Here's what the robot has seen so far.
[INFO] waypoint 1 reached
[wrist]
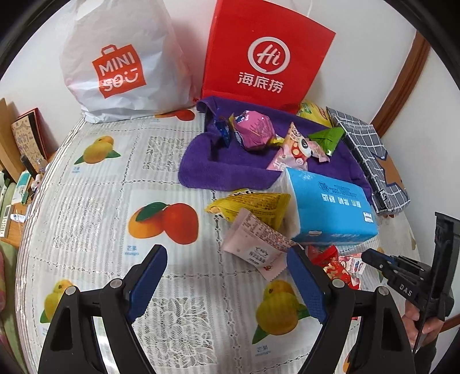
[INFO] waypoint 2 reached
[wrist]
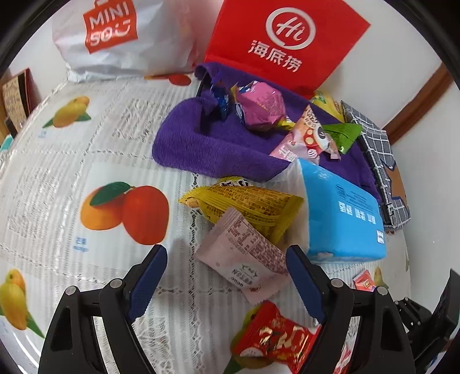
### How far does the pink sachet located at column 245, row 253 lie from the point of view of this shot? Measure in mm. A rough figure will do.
About 117 millimetres

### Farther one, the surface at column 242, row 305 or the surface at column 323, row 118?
The surface at column 323, row 118

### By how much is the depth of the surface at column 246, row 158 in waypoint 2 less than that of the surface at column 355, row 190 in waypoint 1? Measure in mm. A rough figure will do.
56 millimetres

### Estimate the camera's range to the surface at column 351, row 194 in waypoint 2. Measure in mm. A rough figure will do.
About 146 millimetres

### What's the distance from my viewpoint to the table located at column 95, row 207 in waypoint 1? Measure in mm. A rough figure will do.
About 178 millimetres

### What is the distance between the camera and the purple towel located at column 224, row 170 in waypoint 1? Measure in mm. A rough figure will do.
About 210 millimetres

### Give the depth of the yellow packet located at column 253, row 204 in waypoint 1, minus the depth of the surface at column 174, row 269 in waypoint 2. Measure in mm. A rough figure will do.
51 millimetres

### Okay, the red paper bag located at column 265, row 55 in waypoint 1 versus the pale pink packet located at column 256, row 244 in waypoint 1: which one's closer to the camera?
The pale pink packet

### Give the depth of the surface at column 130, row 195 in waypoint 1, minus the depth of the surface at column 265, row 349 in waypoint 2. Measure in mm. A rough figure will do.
101 millimetres

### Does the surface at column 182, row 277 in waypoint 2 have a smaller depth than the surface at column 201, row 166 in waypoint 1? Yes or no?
Yes

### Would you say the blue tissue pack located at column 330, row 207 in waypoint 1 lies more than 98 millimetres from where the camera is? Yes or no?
Yes

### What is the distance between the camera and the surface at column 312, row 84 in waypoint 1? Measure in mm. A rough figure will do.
About 394 millimetres

